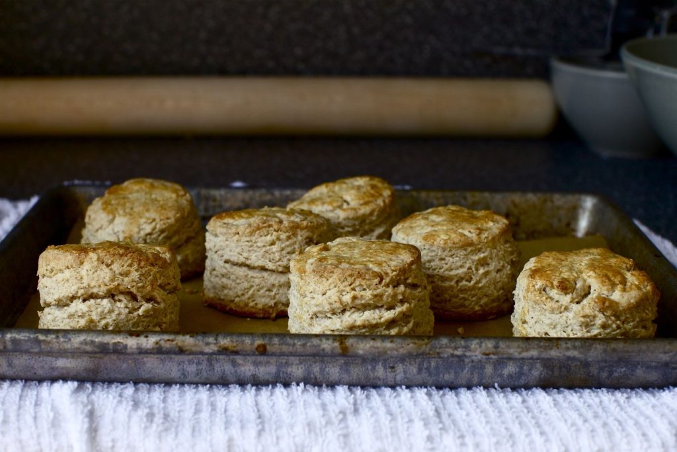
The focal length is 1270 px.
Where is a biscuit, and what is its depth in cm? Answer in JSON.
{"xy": [584, 297], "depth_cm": 61.7}
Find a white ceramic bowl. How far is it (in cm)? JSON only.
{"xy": [603, 108], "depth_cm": 90.1}
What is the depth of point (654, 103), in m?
0.755
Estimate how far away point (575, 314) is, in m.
0.610
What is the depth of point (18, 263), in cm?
68.2
